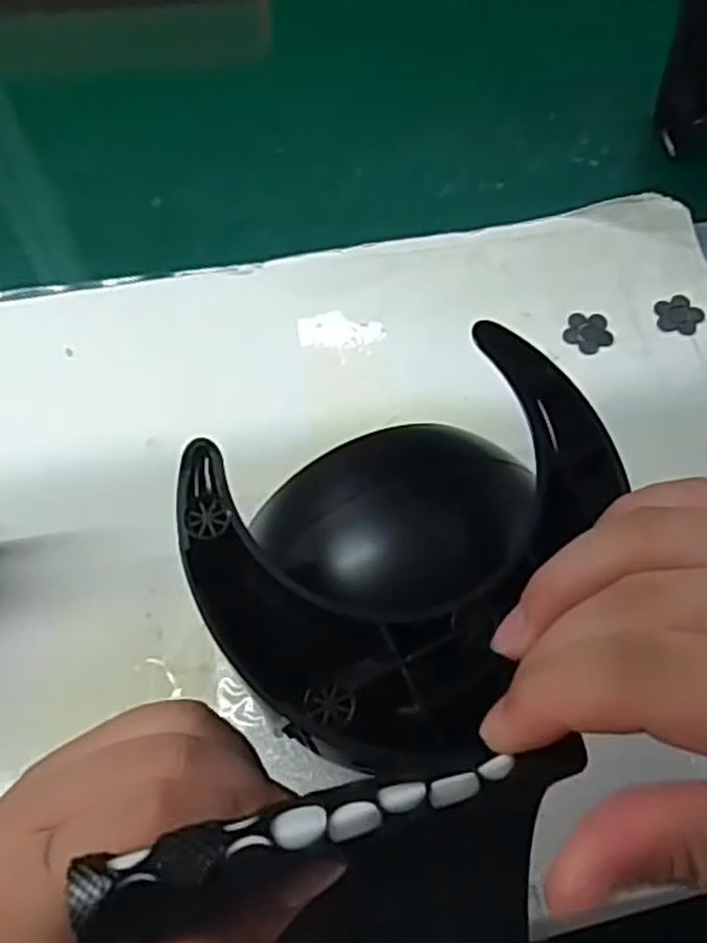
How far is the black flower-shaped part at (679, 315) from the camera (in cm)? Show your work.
Edge pixels: (654, 314), (705, 315)
Real size ~ 2.8 cm
Size in pixels = sqrt((705 - 654)**2 + (315 - 314)**2) = 51 px
Focal length ~ 780 px
Depth = focal length * real size / size in pixels = 780 * 2.8 / 51 = 42.8 cm
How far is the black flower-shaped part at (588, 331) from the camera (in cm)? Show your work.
Edge pixels: (561, 336), (614, 336)
Real size ~ 2.8 cm
Size in pixels = 614 - 561 = 53 px
Depth = focal length * real size / size in pixels = 780 * 2.8 / 53 = 41.2 cm
